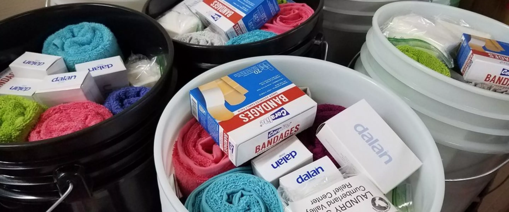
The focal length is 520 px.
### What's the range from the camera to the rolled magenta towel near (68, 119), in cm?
66.7 cm

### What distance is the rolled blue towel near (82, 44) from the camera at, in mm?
782 mm

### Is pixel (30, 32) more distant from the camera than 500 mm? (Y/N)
Y

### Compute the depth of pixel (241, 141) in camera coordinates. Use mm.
631 mm

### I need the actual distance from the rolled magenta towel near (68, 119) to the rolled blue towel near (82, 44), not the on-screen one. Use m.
0.160 m

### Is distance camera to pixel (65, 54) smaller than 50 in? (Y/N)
Y

